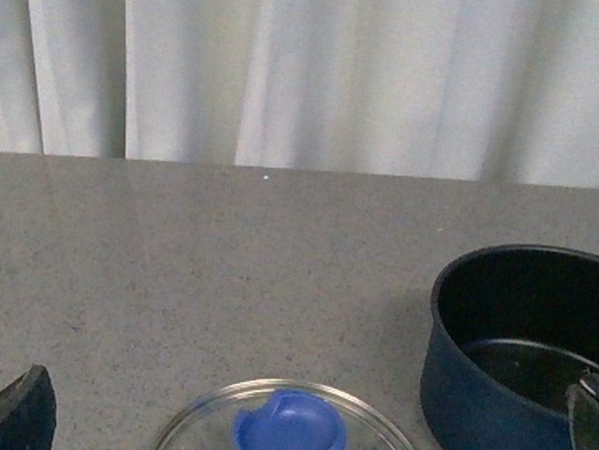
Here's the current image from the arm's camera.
Measured from the camera, the point at (479, 178) is 29.6 inches away.
Of the point at (470, 342) and the point at (557, 123), the more remote from the camera is the point at (557, 123).
Of the point at (271, 436) and the point at (433, 13), the one sitting further away is the point at (433, 13).
